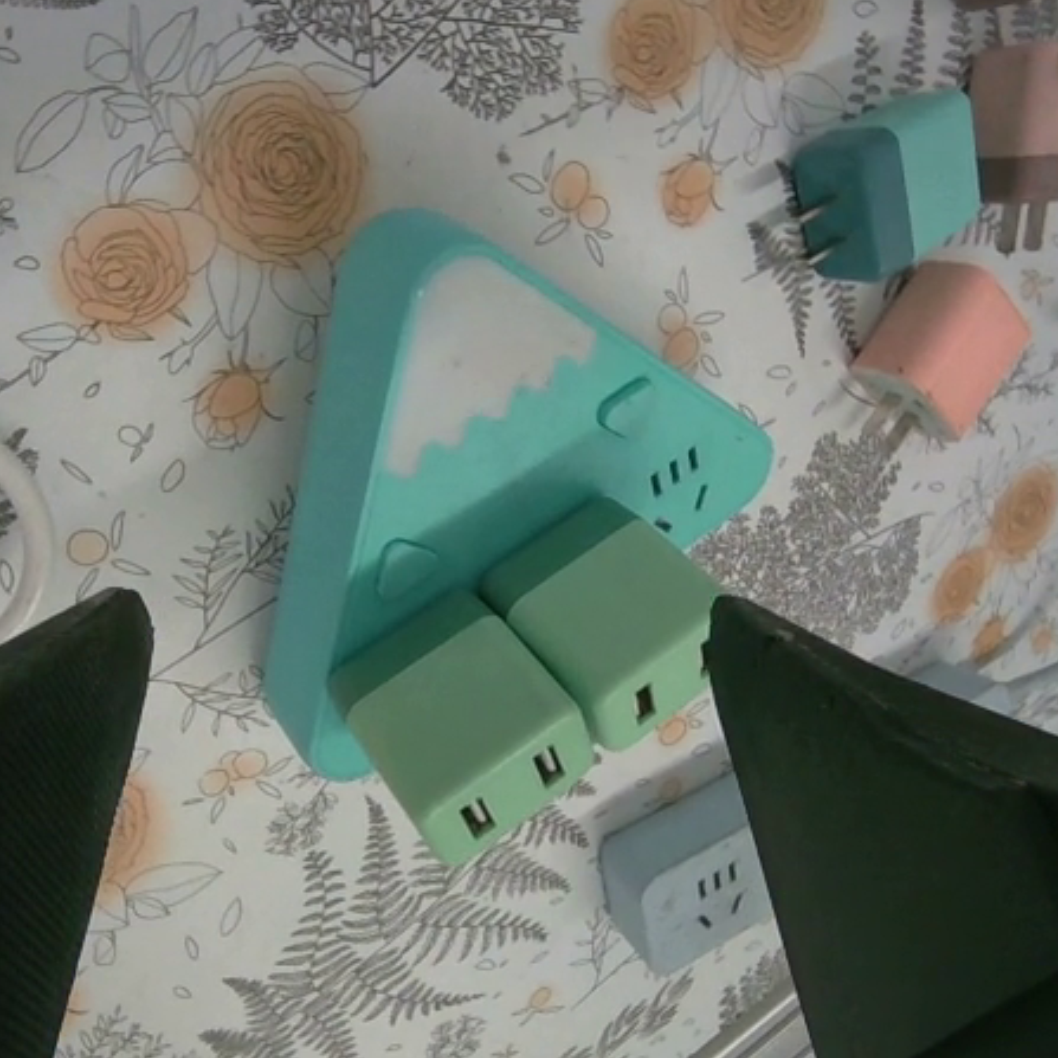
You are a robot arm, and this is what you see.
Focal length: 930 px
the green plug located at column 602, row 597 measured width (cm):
3.9
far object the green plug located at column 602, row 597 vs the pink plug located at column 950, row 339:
pink plug
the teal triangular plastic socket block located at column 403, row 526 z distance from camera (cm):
20.2
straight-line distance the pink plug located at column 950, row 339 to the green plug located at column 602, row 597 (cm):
16.3
